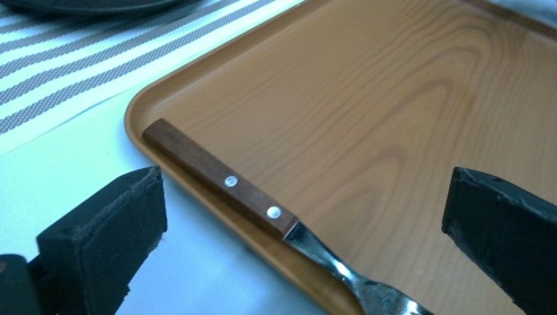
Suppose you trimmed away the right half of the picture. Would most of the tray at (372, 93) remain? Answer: no
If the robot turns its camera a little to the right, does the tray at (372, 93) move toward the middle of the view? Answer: yes
